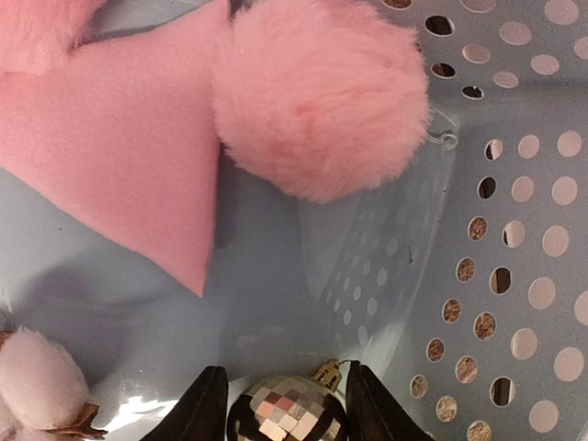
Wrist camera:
<question>Along the gripper's forward direction, how far do the fingertips have left to the pink triangle located at (108, 133)? I need it in centimeters.</question>
<answer>1.6</answer>
<question>Which side of the fingers is the pink triangle located at (108, 133) on, and how far over? I need it in centimeters. Use signs: + is right.</question>
<answer>-4.9</answer>
<question>Up or down, going by the wrist camera, to point the end effector at the pink triangle located at (108, 133)?</question>
<answer>up</answer>
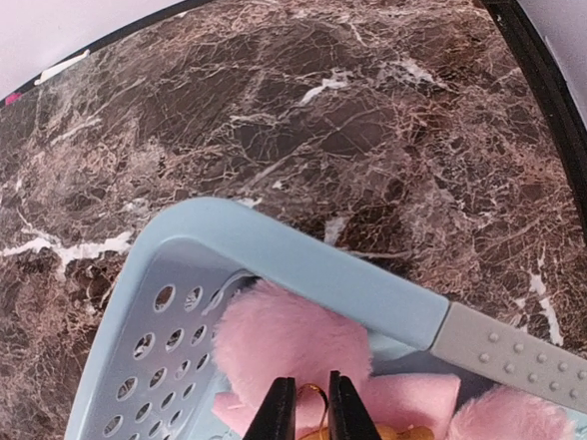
<question>Along the gripper's forward direction, how far do the fingertips have left to the pink pom-pom located at (274, 333)? I need it in centimeters.</question>
<answer>1.6</answer>
<question>Which side of the fingers is the basket located at (152, 381) on, and how far over? I need it in centimeters. Count right as positive.</question>
<answer>-5.0</answer>
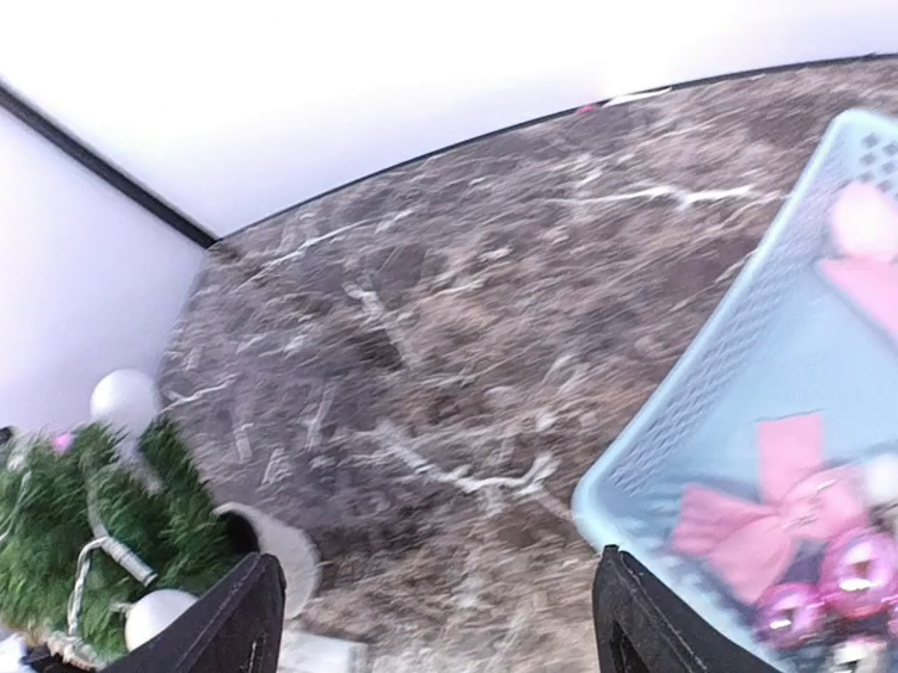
<question>Along the gripper's forward direction, how far do the fingertips have left to the blue basket located at (783, 349)? I need it in centimeters.</question>
<answer>15.7</answer>
<question>Which side of the fingers is the small pink bauble located at (790, 617) on, and how far over? I need it in centimeters. Use signs: + is right.</question>
<answer>+17.5</answer>
